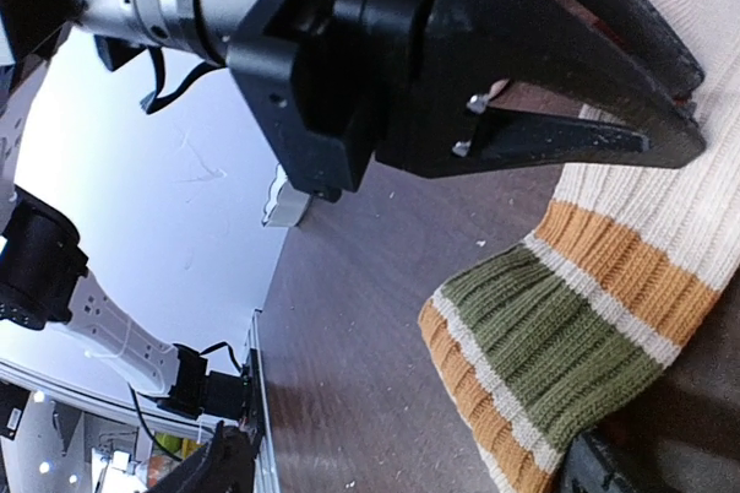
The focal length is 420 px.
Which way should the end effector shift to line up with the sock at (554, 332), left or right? Right.
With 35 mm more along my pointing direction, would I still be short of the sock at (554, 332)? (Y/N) N.
